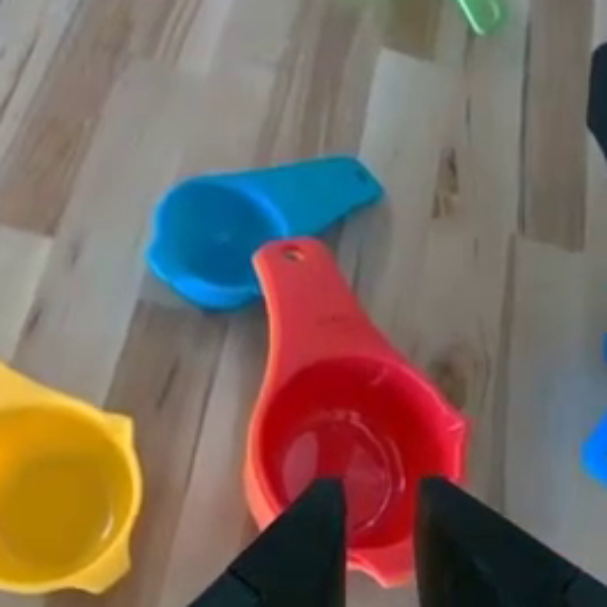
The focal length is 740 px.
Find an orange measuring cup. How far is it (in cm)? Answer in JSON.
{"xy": [356, 422], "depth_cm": 32.0}
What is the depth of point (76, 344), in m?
0.33
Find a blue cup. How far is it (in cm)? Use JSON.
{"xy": [225, 214], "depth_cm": 34.2}
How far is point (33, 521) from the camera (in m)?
0.30
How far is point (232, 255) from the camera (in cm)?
33.6
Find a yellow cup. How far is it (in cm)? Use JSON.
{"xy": [30, 461], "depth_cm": 29.9}
